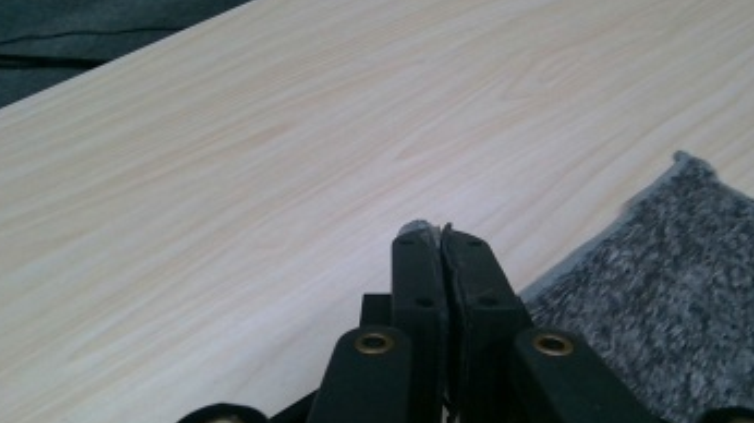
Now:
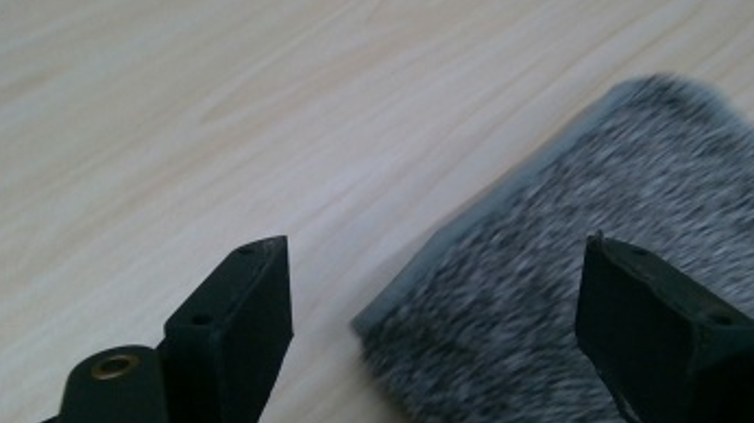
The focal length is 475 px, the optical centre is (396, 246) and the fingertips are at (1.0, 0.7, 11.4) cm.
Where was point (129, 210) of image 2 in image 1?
[352, 215]
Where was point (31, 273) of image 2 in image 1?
[292, 252]
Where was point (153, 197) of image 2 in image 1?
[368, 207]
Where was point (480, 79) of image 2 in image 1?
[584, 140]
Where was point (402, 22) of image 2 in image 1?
[527, 98]
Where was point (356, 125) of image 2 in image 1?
[500, 167]
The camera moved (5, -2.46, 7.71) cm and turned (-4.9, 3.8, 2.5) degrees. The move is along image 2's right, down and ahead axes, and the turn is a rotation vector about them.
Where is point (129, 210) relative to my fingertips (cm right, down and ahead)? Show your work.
In image 1: (352, 215)
Lens distortion: small
With the camera's turn undone = (352, 215) rotated by (4.9, -3.8, -2.5) degrees = (317, 176)
Disparity in x = 317 - 129 = 188 px
Pixels from centre = 317 - 396 = -79 px
Depth = (focal length * move right - pixels from centre * move ahead) / disparity = (475 * 5 - (-79) * 7.71) / 188 = (2375 - (-609.09)) / 188 = 2984.09 / 188 = 15.9 cm
Right of the camera = (x - centre x) * depth / focal length = (129 - 396) * 15.9 / 475 = -8.9 cm
Down from the camera = (y - centre y) * depth / focal length = (210 - 246) * 15.9 / 475 = -1.2 cm
Offset = (right, down, depth) - fingertips = (-8.9, -1.2, 15.9) - (1.0, 0.7, 11.4) = (-9.9, -1.9, 4.5) cm
If I closed now, would that point be between the fingertips? no
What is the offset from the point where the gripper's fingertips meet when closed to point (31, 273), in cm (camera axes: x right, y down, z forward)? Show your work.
In image 1: (292, 252)
Lens distortion: small
With the camera's turn undone = (292, 252) rotated by (4.9, -3.8, -2.5) degrees = (258, 216)
Disparity in x = 258 - 31 = 227 px
Pixels from centre = 258 - 396 = -138 px
Depth = (focal length * move right - pixels from centre * move ahead) / disparity = (475 * 5 - (-138) * 7.71) / 227 = (2375 - (-1063.98)) / 227 = 3438.98 / 227 = 15.1 cm
Right of the camera = (x - centre x) * depth / focal length = (31 - 396) * 15.1 / 475 = -11.6 cm
Down from the camera = (y - centre y) * depth / focal length = (273 - 246) * 15.1 / 475 = 0.9 cm
Offset = (right, down, depth) - fingertips = (-11.6, 0.9, 15.1) - (1.0, 0.7, 11.4) = (-12.6, 0.2, 3.7) cm
If I closed now, would that point be between the fingertips? no
